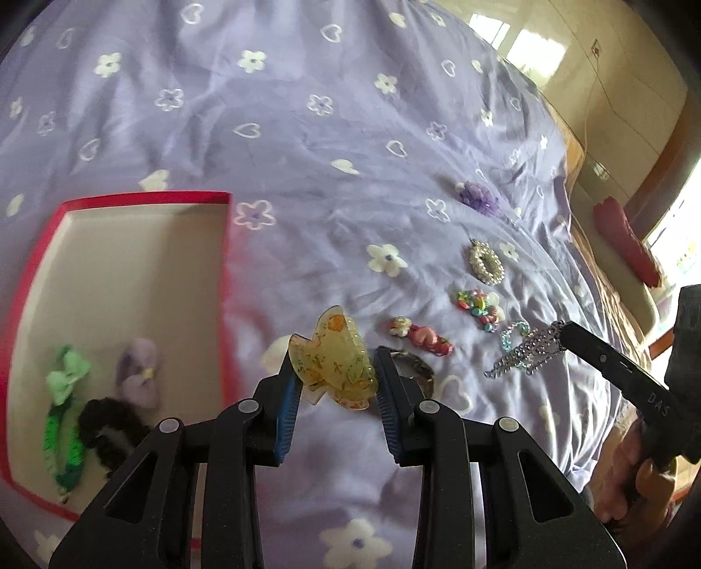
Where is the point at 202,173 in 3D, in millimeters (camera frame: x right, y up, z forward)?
(-162, 137, 273)

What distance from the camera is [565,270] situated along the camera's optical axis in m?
0.517

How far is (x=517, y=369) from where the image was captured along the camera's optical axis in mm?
239

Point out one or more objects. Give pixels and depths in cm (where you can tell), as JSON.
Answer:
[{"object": "black scrunchie", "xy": [111, 423]}, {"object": "red box", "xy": [145, 198], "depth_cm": 21.1}, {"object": "lilac bow", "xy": [140, 376], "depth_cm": 13.8}, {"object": "green bow", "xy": [68, 376]}, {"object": "silver chain", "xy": [523, 355]}, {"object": "dark bangle", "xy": [416, 366]}]

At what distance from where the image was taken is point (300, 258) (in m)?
0.247

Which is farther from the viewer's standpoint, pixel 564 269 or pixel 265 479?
pixel 564 269

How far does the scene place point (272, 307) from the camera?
0.693 feet

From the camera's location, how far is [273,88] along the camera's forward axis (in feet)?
1.092

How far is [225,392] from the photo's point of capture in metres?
0.152

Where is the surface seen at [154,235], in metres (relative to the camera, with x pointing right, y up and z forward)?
(-0.176, 0.051, 0.214)

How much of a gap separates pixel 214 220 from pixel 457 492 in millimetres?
272

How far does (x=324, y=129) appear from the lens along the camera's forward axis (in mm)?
367

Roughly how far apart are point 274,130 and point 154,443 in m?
0.382

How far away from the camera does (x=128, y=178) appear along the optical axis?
23.4 cm

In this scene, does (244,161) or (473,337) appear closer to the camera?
(473,337)

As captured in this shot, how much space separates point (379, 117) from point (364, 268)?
1.094 feet

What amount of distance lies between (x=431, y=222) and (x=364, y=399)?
0.283 metres
